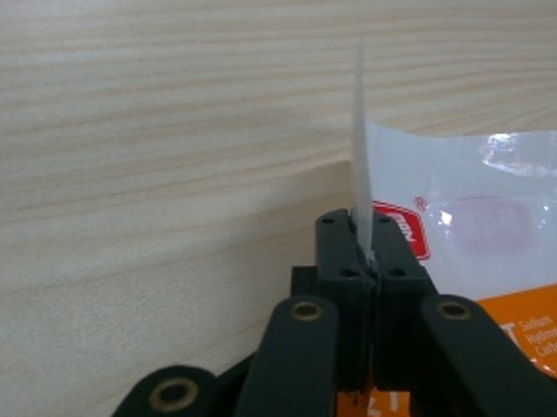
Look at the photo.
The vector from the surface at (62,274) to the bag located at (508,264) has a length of 13.5 cm.
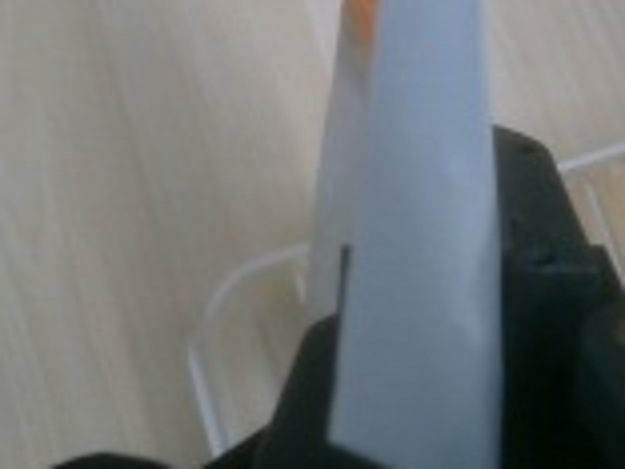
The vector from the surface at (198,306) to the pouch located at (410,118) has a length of 27.6 cm.
